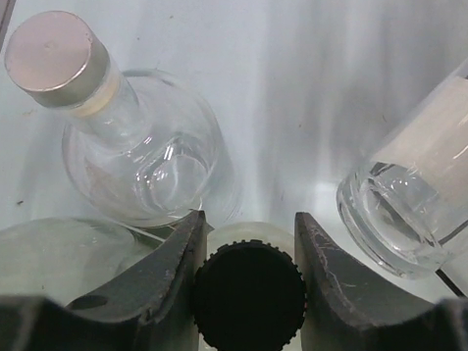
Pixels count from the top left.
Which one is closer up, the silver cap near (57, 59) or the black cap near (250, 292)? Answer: black cap
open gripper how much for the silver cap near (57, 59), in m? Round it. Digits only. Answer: 0.03
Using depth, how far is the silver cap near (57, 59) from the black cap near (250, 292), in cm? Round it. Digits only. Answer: 11
